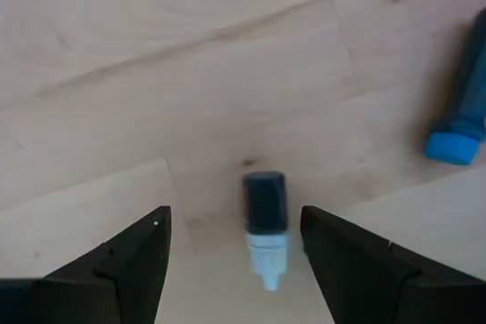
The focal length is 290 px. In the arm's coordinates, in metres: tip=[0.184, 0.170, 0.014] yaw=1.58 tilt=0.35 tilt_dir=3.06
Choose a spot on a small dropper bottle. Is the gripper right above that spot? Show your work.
Small dropper bottle: pixel (263, 184)
Going straight down, the gripper lands at: (228, 205)
Gap right in the picture ≈ 0.013 m
Gap up in the picture ≈ 0.011 m
Picture right, in the arm's axes = (cos(yaw), sin(yaw)) = (cos(1.58), sin(1.58)) = (-0.009, 1.000)
Picture up, in the arm's axes = (-sin(yaw), cos(yaw)) = (-1.000, -0.009)
Move = gap right * picture right + gap up * picture up = 0.013 * (-0.009, 1.000) + 0.011 * (-1.000, -0.009) = (-0.011, 0.013) m
Target = tip + move = (0.184, 0.170) + (-0.011, 0.013) = (0.173, 0.183) m
Length of the move = sqrt((-0.011)^2 + 0.013^2) = 0.017 m
Lined up (within 0.02 m)? 0.017 < 0.02, so yes
